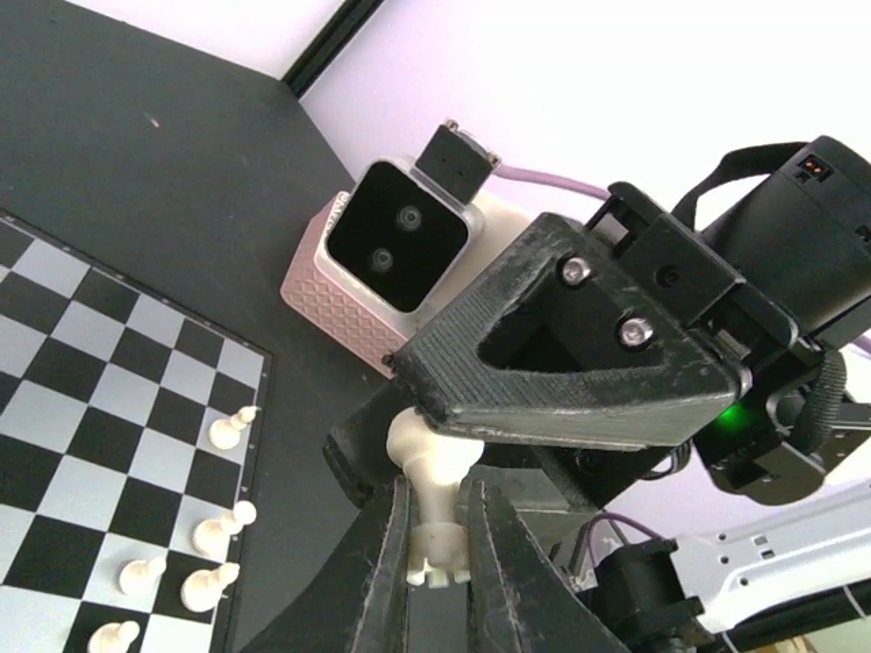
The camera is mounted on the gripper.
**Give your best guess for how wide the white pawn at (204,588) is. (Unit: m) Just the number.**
0.018

